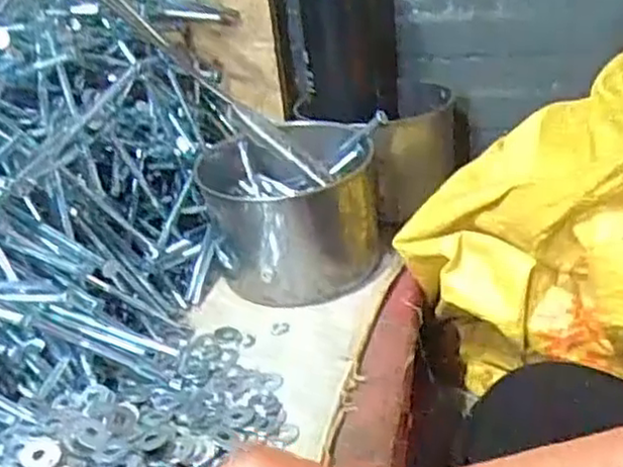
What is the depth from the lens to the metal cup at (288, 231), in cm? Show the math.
Edge pixels: (197, 186), (376, 187)
True span across the line of sight ≈ 14.3 cm
Apparent span = √((376 - 197)² + (187 - 186)²) = 179 px
Focal length ≈ 730 px
Depth = focal length × true span / apparent span = 730 × 14.3 / 179 = 58.3 cm
